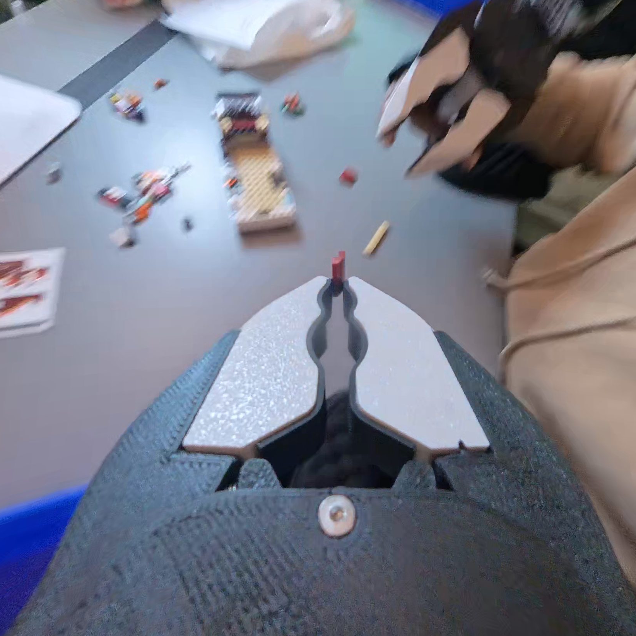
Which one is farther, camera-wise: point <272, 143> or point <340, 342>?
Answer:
point <272, 143>
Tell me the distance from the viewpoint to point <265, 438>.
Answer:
6.8 centimeters
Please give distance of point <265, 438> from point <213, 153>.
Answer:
41.2 centimeters
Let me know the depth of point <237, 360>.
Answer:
8.7 centimeters
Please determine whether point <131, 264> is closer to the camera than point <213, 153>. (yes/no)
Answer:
yes
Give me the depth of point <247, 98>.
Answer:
35.8 centimeters
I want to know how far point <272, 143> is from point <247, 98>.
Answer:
5.9 centimeters
